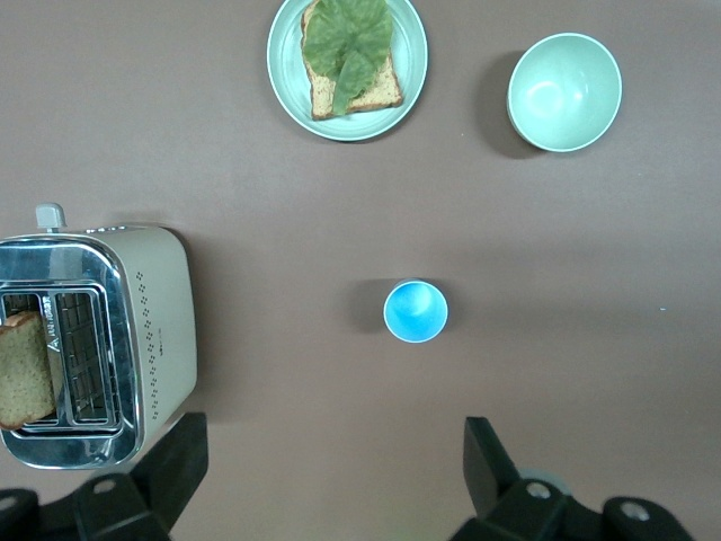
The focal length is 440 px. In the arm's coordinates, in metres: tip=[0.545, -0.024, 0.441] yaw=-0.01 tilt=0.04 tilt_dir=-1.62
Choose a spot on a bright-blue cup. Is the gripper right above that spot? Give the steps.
Bright-blue cup: at (416, 311)
Where the gripper would land: (357, 279)
Gap right in the image ≈ 0.079 m
Gap up in the image ≈ -0.045 m
Image right, in the arm's axes = (cos(yaw), sin(yaw)) = (cos(-0.01), sin(-0.01)) = (1.000, -0.010)
Image up, in the arm's axes = (-sin(yaw), cos(yaw)) = (0.010, 1.000)
Move = gap right × image right + gap up × image up = 0.079 × (1.000, -0.010) + (-0.045) × (0.010, 1.000) = (0.079, -0.046) m
Goal = tip + move = (0.545, -0.024) + (0.079, -0.046) = (0.624, -0.070) m
Distance to move = √(0.079² + (-0.046)²) = 0.091 m
Lined up (within 0.02 m)? 0.091 ≥ 0.02, so no
